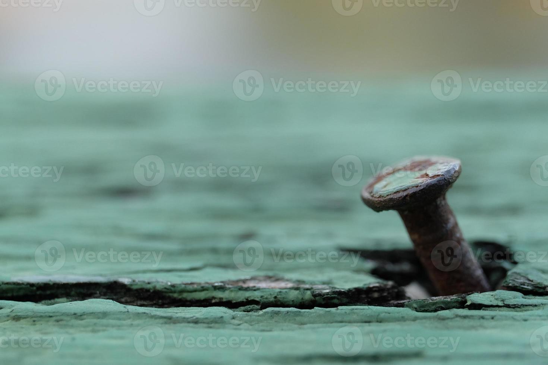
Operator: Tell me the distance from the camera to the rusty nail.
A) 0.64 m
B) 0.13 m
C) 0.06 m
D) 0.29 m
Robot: C)
